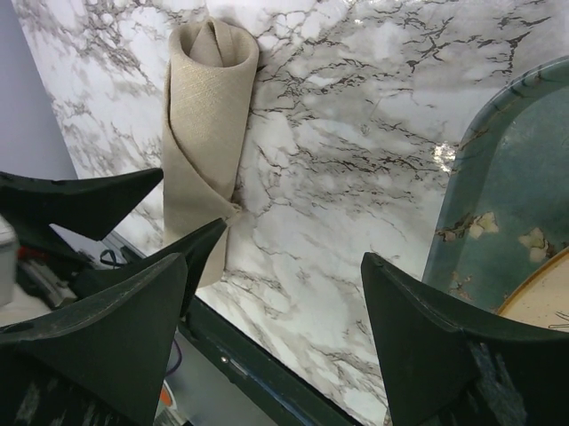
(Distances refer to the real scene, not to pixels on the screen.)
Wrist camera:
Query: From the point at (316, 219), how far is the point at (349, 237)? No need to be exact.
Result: 3 cm
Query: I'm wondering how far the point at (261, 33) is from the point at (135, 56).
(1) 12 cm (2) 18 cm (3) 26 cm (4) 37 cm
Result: (2)
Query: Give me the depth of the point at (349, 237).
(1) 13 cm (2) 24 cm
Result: (2)
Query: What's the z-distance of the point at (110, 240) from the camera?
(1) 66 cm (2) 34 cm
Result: (1)
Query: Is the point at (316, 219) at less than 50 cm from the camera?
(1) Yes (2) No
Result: (1)
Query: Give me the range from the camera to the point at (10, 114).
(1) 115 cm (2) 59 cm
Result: (2)
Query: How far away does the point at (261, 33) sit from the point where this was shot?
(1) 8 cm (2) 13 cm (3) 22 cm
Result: (3)
